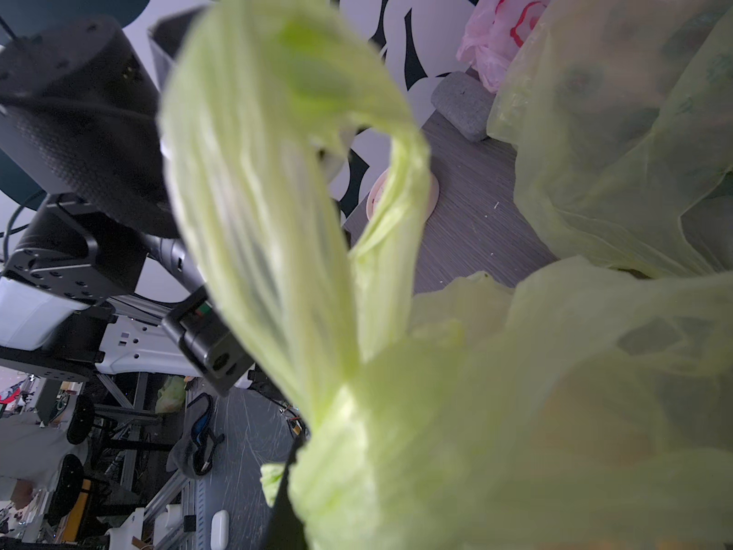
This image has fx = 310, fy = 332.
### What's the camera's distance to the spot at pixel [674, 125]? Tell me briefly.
The depth is 326 mm.

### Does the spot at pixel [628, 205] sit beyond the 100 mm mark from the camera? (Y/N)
Y

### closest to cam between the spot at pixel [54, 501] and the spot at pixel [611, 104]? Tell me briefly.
The spot at pixel [611, 104] is closest.

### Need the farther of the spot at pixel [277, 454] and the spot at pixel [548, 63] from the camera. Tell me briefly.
I'd go with the spot at pixel [277, 454].

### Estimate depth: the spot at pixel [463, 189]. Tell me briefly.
It's roughly 490 mm from the lens.

